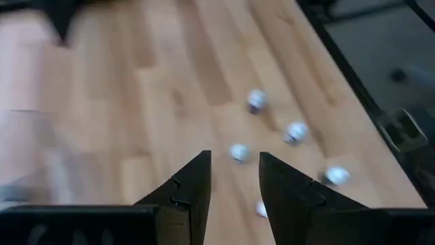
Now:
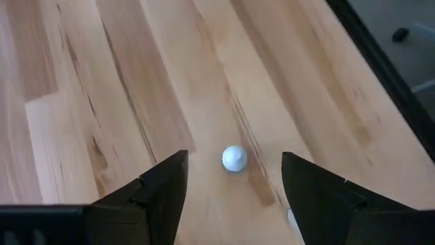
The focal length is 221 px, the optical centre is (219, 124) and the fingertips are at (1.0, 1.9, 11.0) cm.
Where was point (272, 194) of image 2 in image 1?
[276, 126]
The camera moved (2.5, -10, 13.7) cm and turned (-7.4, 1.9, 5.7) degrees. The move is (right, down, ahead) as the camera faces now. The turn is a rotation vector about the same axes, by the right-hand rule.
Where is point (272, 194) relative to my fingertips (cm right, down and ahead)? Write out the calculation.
Match in image 1: (276, 126)
Lens distortion: small
With the camera's turn undone = (276, 126) rotated by (7.4, -1.9, -5.7) degrees = (267, 92)
Parallax in y = 92 - 194 = -102 px
Pixels from centre = 92 - 124 = -32 px
Depth = (focal length * move down - pixels from centre * move ahead) / parallax = (221 * (-10) - (-32) * 13.7) / (-102) = (-2210 - (-438.4)) / (-102) = -1771.6 / (-102) = 17.4 cm
Right of the camera = (x - centre x) * depth / focal length = (272 - 219) * 17.4 / 221 = 4.2 cm
Down from the camera = (y - centre y) * depth / focal length = (194 - 124) * 17.4 / 221 = 5.5 cm
From the fingertips = (right, down, depth) - fingertips = (4.2, 5.5, 17.4) - (1.0, 1.9, 11.0) = (3.2, 3.6, 6.4) cm
Would the fingertips close on that exact spot? no
